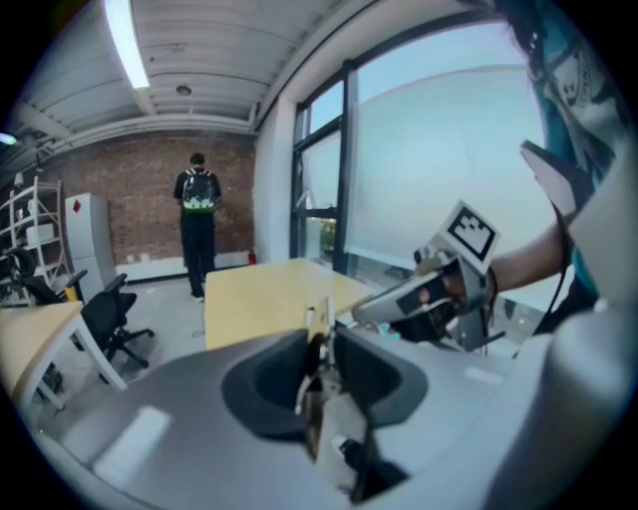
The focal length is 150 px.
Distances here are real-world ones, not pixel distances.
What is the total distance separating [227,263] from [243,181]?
1539 millimetres

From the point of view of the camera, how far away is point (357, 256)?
129.0cm

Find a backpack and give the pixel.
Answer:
(198, 189)

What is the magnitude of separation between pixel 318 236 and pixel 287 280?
3.826 feet

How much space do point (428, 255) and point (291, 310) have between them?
42.5cm

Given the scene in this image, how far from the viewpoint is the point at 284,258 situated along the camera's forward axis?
198.7 cm

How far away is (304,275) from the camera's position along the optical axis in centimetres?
75.3

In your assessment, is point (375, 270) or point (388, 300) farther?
point (375, 270)

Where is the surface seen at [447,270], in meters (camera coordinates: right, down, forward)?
(0.139, 0.017, 0.135)

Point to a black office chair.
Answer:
[105,320]

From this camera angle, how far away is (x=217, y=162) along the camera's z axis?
2.053 metres

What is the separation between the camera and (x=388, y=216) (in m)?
0.955

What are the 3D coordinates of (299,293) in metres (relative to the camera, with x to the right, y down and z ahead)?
(-0.081, 0.152, 0.583)

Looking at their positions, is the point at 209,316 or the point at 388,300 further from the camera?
the point at 209,316

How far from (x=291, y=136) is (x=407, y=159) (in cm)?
156.0

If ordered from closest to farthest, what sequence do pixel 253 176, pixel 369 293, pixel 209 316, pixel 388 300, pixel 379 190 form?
pixel 388 300 → pixel 209 316 → pixel 369 293 → pixel 379 190 → pixel 253 176

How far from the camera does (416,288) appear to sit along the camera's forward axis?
0.135 metres

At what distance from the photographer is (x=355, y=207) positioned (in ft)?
3.824

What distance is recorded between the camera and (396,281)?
1042mm
